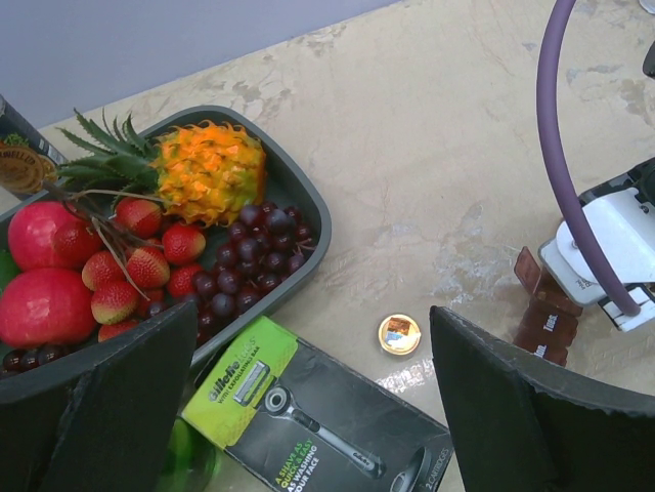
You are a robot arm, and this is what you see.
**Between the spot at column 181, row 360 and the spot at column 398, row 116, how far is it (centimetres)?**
43 centimetres

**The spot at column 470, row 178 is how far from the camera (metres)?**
0.43 metres

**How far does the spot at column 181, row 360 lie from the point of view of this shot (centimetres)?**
13 centimetres

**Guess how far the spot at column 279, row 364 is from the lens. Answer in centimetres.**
31 centimetres

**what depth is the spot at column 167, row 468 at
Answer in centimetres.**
25 centimetres

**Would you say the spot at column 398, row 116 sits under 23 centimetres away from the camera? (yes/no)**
No

